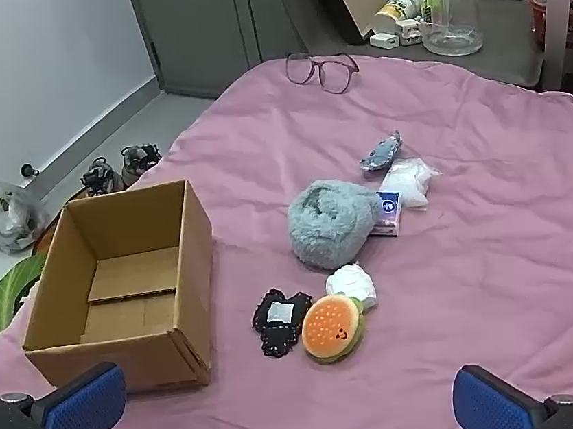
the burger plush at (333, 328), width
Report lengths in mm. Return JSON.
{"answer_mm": 53}
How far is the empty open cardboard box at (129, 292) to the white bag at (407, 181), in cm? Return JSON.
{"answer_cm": 34.3}
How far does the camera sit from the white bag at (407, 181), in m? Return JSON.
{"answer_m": 0.576}
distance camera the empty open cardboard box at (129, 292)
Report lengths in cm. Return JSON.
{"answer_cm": 56.4}
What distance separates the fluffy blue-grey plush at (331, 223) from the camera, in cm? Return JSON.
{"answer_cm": 49.7}
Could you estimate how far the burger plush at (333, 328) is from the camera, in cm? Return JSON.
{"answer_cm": 44.6}
